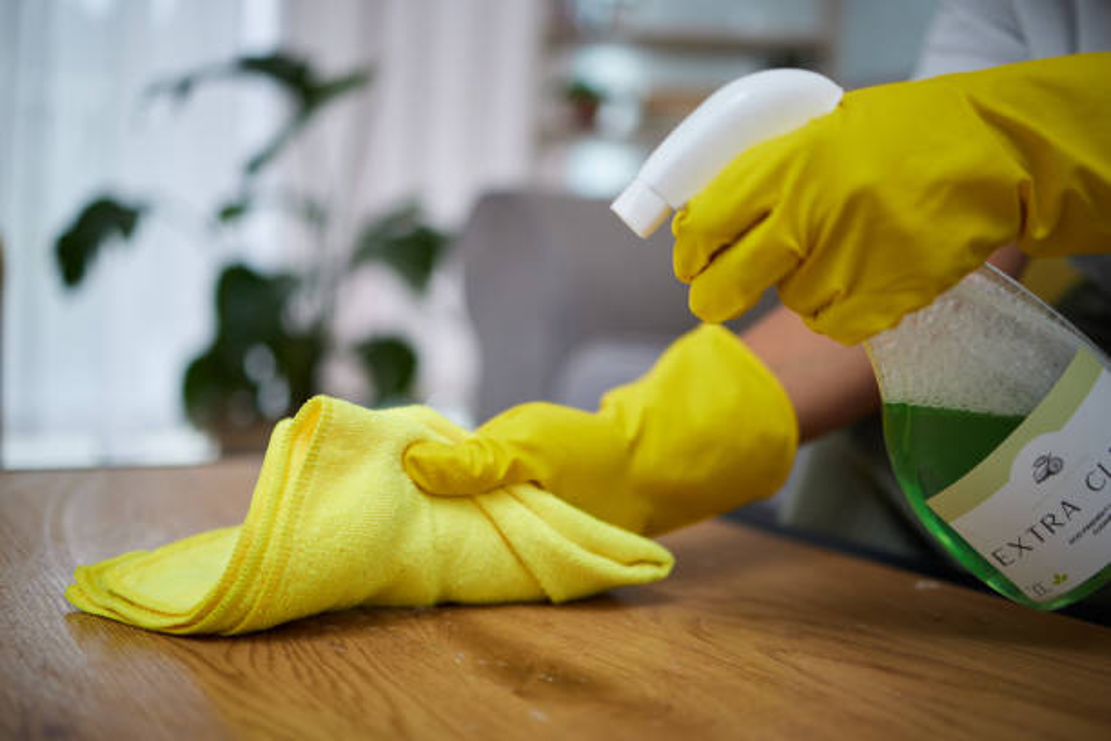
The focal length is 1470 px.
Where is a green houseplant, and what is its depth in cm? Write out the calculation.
Pixel: (280, 300)
Edge pixels: (244, 57), (291, 409)
Apparent size = √((291 − 244)² + (409 − 57)²) = 355 px
True size ≈ 68.2 cm
Depth = focal length × true size ÷ apparent size = 1470 × 68.2 ÷ 355 = 282.4 cm
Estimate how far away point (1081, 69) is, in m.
0.885
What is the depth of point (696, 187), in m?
0.867
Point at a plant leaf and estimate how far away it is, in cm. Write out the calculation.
Pixel: (93, 235)
Edge pixels: (58, 269), (140, 204)
Apparent size = √((140 − 58)² + (269 − 204)²) = 105 px
True size ≈ 18.7 cm
Depth = focal length × true size ÷ apparent size = 1470 × 18.7 ÷ 105 = 261.8 cm
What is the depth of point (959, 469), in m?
0.895
